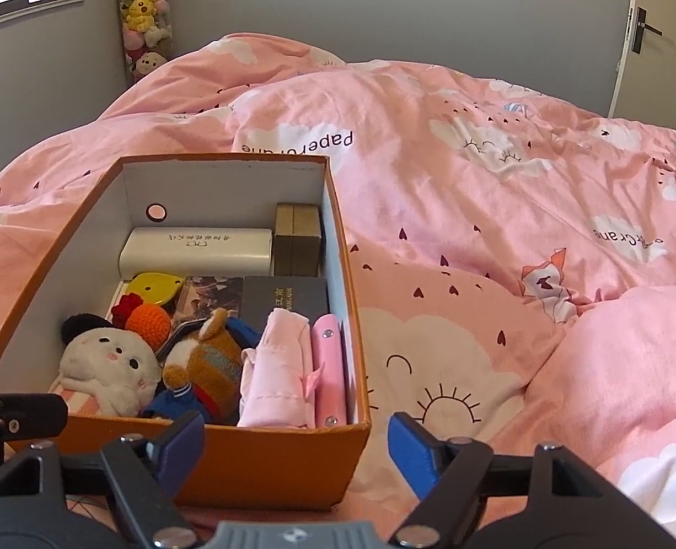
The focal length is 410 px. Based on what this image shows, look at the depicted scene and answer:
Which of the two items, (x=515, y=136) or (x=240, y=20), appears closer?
(x=515, y=136)

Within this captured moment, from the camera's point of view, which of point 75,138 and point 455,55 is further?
point 455,55

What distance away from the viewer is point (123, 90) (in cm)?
192.9

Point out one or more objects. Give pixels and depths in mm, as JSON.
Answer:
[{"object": "rumpled pink duvet", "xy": [553, 236], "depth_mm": 481}, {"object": "orange box", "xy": [271, 468], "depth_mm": 192}]

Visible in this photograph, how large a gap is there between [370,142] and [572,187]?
36.0 cm

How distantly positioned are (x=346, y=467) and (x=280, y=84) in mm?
677

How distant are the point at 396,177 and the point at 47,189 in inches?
19.44

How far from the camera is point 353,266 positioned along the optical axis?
42.3cm

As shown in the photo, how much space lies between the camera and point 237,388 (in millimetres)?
257

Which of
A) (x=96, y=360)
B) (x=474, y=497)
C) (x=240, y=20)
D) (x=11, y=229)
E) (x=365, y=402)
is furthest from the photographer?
(x=240, y=20)

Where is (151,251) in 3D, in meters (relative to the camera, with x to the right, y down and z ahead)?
(-0.188, -0.026, 0.388)

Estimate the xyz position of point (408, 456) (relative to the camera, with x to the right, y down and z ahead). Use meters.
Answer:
(0.021, 0.050, 0.107)

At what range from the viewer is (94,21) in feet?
4.946

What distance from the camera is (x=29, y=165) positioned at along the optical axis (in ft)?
1.656

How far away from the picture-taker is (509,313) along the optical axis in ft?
1.269

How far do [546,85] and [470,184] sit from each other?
1.731 m

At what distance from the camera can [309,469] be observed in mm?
195

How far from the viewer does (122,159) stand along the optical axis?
367mm
